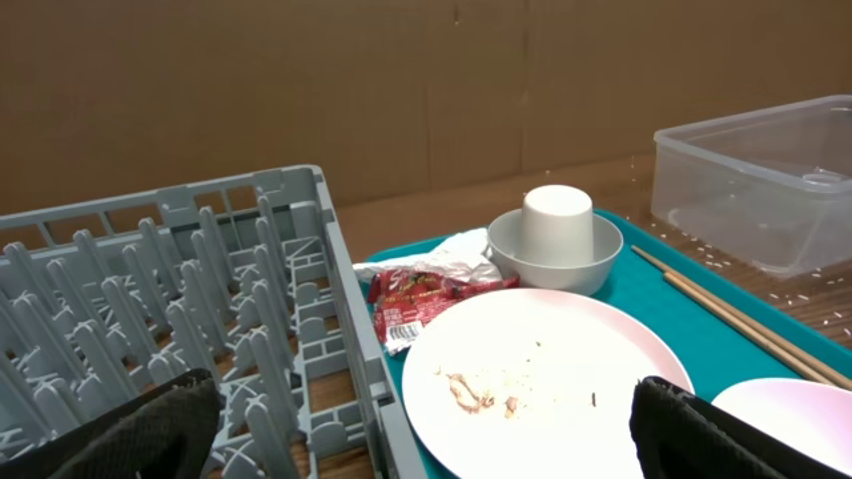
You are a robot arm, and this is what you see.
Which side of the red wrapper needs a block so the white cup can't slide sideways into it, left or right, from the camera's view? -> right
Suppose a hand presses on the camera-view right side of the white cup and shoves it sideways; will the white cup go away from the gripper or toward the gripper? -> toward the gripper
To shove the small bowl at (x=578, y=280) toward the middle of the image, which side of it do you press on, left or right? -> right
